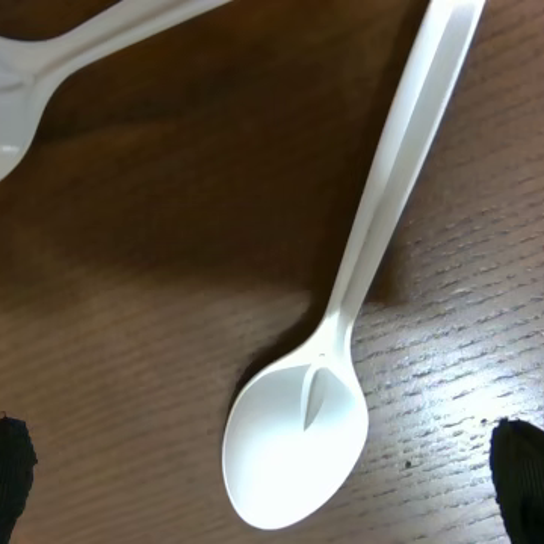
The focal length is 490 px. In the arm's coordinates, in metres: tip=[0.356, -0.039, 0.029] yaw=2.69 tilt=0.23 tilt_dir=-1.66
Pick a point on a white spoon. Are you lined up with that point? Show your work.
White spoon: at (293, 438)
Going straight down, the gripper lands at: (263, 367)
Gap right in the image ≈ 0.008 m
Gap up in the image ≈ -0.022 m
Image right, in the arm's axes = (cos(yaw), sin(yaw)) = (cos(2.69), sin(2.69)) = (-0.900, 0.436)
Image up, in the arm's axes = (-sin(yaw), cos(yaw)) = (-0.436, -0.900)
Move = gap right × image right + gap up × image up = 0.008 × (-0.900, 0.436) + (-0.022) × (-0.436, -0.900) = (0.002, 0.023) m
Goal = tip + move = (0.356, -0.039) + (0.002, 0.023) = (0.358, -0.016) m
Length of the move = √(0.002² + 0.023²) = 0.023 m
Lined up (within 0.02 m)? 0.023 ≥ 0.02, so no
